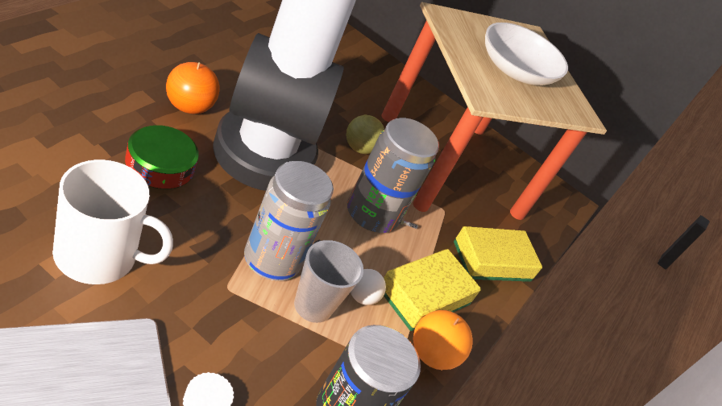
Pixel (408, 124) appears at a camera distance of 915 mm.
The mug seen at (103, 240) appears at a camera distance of 725 mm.
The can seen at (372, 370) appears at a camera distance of 683 mm.
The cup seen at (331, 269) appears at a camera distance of 843 mm.
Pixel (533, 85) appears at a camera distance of 988 mm.
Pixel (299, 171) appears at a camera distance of 796 mm.
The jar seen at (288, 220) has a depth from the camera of 782 mm.
